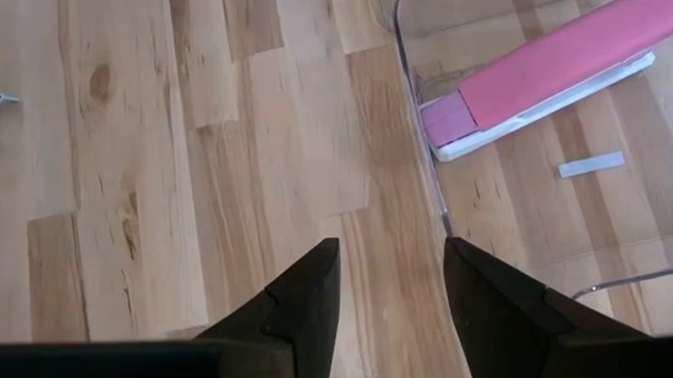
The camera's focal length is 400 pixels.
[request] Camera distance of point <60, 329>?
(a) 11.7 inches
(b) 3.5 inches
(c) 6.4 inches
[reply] a
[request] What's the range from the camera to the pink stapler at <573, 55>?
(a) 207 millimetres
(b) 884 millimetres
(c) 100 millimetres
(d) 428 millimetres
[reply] a
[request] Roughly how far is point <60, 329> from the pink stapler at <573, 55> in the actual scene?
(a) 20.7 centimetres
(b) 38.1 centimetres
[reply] b
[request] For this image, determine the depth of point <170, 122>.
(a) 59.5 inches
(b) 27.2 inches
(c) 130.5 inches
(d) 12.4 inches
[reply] d
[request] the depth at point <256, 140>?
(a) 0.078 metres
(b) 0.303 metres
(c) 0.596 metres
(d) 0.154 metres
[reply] b
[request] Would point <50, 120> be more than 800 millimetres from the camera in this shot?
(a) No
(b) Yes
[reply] a
